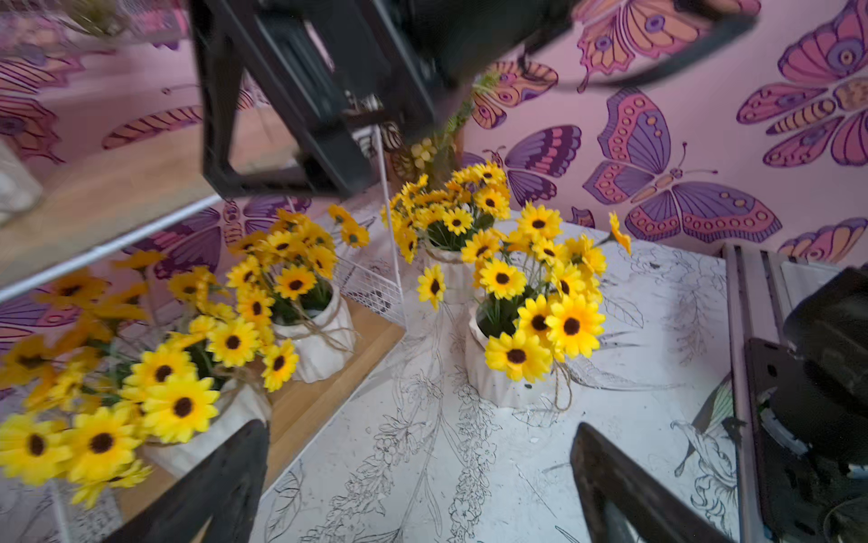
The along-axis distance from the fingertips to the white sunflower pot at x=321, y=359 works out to 19 centimeters.
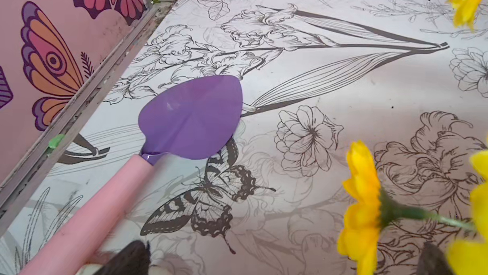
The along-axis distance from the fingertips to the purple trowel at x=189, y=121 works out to 14 centimeters.
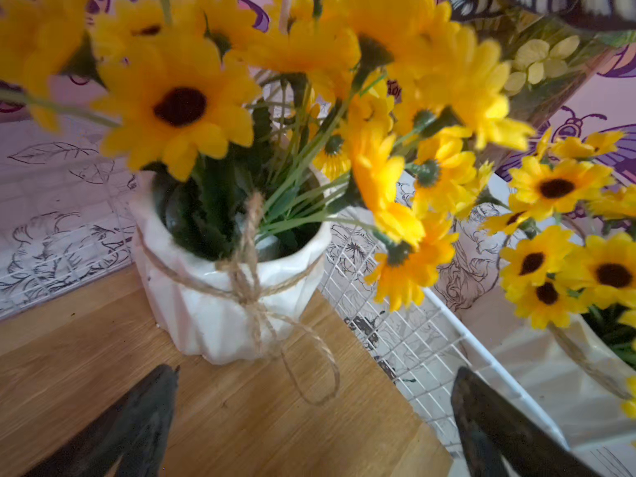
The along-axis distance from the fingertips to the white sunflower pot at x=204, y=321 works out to 2 centimeters.
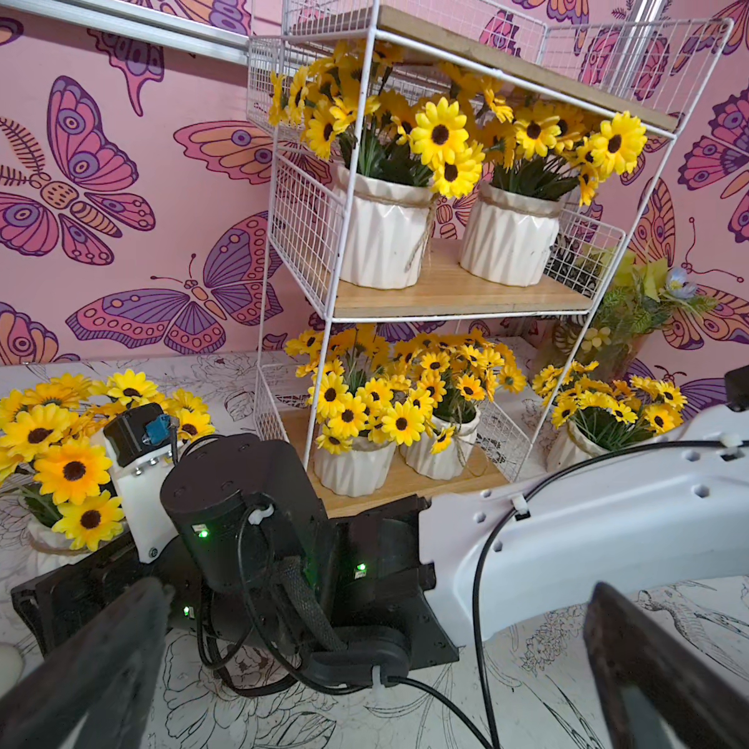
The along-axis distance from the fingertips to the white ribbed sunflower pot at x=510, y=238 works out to 36 centimeters.
